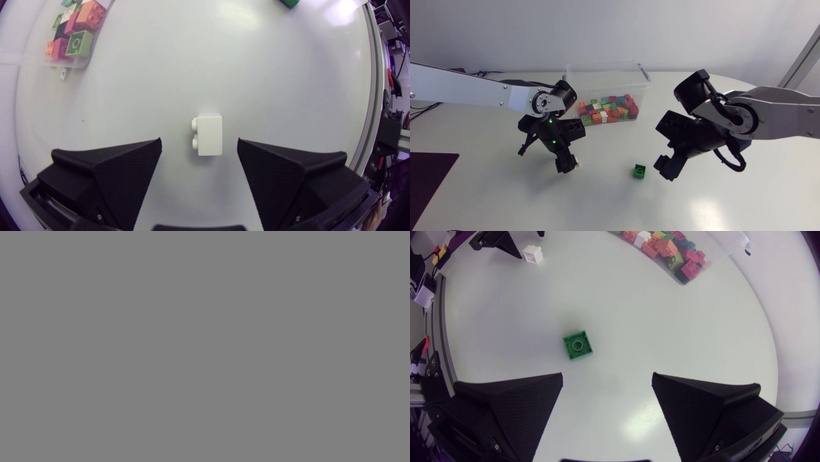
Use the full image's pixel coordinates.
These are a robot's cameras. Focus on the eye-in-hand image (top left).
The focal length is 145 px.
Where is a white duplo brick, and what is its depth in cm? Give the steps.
Location: (208, 134)
Edges: (206, 113), (206, 155)
Span in pixels = 155 - 113 = 42 px
Actual span ≈ 3.3 cm
Depth = focal length * actual span / span in pixels = 145 * 3.3 / 42 = 11.4 cm
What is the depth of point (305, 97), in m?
0.13
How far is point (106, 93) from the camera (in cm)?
14.6
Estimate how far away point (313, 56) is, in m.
0.13
